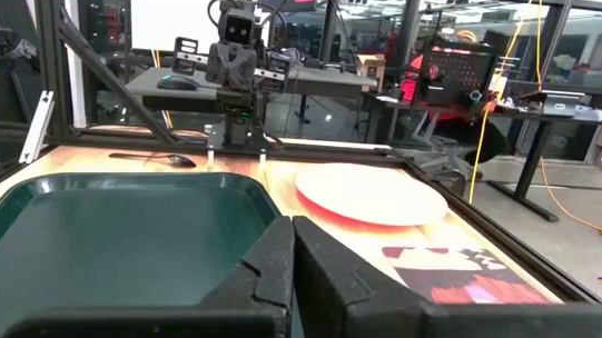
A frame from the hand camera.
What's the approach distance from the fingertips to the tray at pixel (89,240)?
Approx. 26.8 cm
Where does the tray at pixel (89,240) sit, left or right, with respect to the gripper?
Left
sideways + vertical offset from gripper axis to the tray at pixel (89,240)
21.2 cm to the left, 17.1 cm down
